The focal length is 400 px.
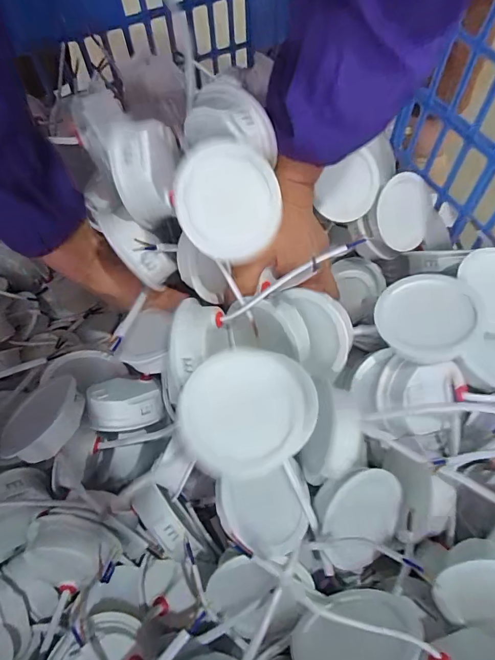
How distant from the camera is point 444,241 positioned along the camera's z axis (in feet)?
1.337

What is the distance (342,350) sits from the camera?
0.925ft

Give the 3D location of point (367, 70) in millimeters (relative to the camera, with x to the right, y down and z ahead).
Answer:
(73, -159, 244)

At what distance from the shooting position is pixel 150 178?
0.253 meters

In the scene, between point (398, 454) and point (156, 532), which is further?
point (398, 454)

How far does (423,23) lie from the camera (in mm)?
240

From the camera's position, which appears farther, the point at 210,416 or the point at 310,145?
the point at 310,145

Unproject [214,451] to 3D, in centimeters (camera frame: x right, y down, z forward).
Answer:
(-1.8, 6.7, 22.2)

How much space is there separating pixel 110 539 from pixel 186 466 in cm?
9.9

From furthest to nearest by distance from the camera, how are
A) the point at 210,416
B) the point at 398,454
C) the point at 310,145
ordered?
the point at 398,454
the point at 310,145
the point at 210,416

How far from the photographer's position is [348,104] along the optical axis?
10.12 inches

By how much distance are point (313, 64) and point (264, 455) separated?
0.244 meters

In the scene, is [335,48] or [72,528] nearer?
[335,48]

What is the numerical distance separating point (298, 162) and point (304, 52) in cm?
6.5

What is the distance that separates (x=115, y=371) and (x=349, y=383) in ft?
0.671

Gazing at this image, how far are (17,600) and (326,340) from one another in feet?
0.967

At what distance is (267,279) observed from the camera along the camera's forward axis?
0.316 m

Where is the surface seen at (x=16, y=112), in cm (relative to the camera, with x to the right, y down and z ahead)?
(-15.6, -14.6, 26.9)

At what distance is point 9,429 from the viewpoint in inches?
12.12

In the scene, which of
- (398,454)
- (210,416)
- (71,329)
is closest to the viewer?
(210,416)

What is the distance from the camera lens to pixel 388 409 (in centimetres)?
29.5

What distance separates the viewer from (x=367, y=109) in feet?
0.836

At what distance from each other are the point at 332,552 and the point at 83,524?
17.9cm
